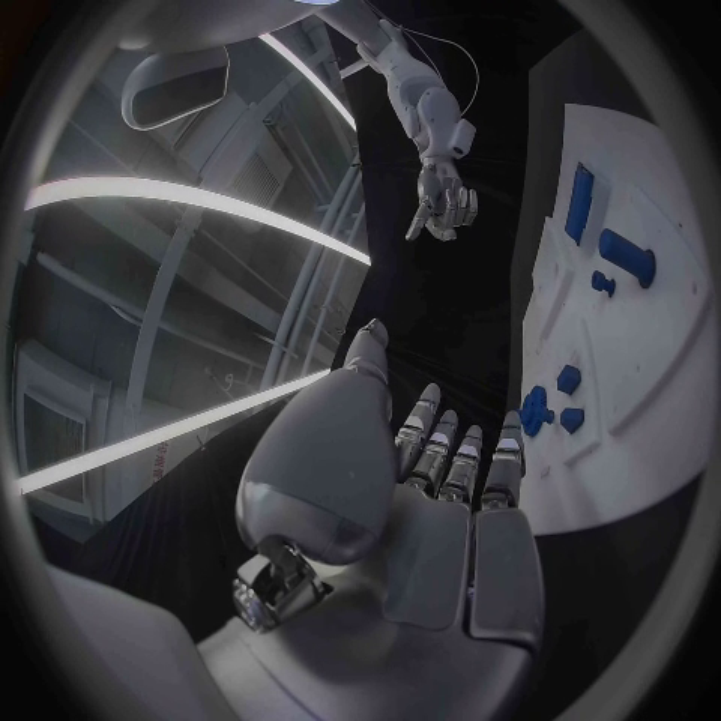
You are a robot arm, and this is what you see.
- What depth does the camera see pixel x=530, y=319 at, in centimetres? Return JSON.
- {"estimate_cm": 30.0}
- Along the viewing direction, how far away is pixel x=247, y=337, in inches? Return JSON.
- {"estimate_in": 94.1}
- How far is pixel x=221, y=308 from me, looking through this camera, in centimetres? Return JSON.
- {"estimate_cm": 204.9}
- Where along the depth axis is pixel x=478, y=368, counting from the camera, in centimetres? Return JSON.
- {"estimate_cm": 108.5}
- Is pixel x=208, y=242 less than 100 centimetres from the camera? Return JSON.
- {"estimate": false}
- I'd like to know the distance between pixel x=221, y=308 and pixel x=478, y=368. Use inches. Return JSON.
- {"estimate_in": 102.2}
